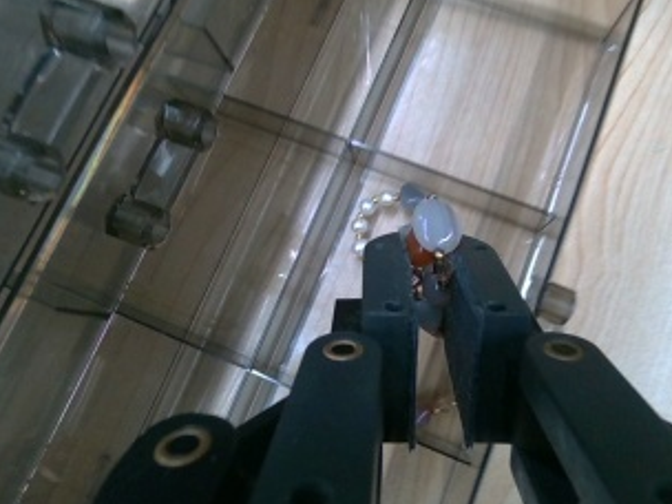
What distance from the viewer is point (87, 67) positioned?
3.22 inches

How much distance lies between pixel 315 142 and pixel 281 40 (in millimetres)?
43

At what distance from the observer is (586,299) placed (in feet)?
0.47

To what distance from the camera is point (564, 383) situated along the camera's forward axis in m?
0.06

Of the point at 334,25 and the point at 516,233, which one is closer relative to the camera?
the point at 516,233

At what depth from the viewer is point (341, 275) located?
15.6 centimetres

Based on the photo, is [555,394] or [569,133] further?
[569,133]

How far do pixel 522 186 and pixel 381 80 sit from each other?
6.2cm

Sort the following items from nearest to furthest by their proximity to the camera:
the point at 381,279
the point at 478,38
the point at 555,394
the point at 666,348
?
1. the point at 555,394
2. the point at 381,279
3. the point at 666,348
4. the point at 478,38

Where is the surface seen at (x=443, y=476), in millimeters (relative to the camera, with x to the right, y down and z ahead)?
(32, 66, 139)

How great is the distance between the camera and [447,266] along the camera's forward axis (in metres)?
0.10

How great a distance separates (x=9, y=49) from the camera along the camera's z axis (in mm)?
76

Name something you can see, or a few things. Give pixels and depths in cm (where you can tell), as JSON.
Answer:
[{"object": "organizer", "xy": [239, 204], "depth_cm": 16.6}, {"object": "bracelet", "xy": [427, 224]}]

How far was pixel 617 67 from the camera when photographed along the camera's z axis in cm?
15.5

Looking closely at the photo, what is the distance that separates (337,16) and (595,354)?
153 millimetres

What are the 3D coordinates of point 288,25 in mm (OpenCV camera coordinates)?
(-17, -83, 177)

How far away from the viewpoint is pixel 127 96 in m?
0.10

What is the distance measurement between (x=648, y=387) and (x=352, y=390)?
0.379 feet
